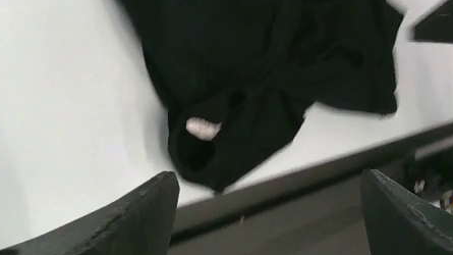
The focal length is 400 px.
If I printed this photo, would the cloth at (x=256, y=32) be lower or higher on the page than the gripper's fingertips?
higher

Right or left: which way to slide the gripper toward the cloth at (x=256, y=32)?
left

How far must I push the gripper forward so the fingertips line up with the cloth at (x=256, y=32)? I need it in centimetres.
27.1 cm

